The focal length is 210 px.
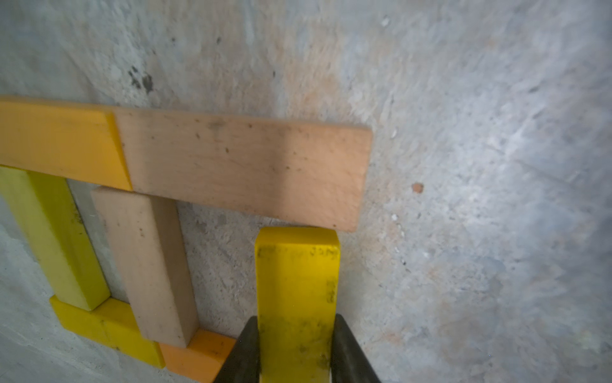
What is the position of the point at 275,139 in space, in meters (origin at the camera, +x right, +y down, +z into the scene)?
(-0.007, -0.017, 0.064)

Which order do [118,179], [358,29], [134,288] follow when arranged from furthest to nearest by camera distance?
[134,288] > [118,179] > [358,29]

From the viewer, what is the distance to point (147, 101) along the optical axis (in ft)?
0.28

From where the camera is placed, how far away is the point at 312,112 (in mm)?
72

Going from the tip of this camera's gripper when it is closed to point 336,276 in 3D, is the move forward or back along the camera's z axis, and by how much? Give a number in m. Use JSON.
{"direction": "back", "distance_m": 0.022}

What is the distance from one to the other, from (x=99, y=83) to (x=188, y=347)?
0.13 m

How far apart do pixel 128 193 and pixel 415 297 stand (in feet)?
0.41

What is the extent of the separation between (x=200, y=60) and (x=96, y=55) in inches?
1.81

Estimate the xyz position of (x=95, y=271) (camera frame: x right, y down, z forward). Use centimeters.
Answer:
(-12.6, 4.1, 13.3)

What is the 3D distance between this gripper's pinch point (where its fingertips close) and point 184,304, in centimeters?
6.4

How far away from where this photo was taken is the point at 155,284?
4.16 inches

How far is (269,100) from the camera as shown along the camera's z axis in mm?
74

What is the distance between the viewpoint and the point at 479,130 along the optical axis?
62 millimetres

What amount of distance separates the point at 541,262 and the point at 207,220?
127mm

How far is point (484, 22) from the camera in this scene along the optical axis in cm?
5.4

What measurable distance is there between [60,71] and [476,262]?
180 mm

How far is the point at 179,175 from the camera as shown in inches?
3.13

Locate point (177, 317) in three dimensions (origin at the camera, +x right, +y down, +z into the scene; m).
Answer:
(-0.063, 0.057, 0.112)

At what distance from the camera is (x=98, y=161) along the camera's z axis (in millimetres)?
84

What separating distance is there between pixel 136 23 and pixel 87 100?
4.3 cm

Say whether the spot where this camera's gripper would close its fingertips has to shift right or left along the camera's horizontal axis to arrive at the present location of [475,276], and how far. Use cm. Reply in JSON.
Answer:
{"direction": "right", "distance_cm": 6.5}

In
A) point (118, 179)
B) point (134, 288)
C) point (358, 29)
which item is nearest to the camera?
point (358, 29)

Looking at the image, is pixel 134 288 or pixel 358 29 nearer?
pixel 358 29

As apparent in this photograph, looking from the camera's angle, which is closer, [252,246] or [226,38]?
[226,38]

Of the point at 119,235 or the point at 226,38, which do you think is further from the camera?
the point at 119,235

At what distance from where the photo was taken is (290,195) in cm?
7.1

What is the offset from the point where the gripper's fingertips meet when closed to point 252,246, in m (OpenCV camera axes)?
(-0.021, -0.031, 0.004)
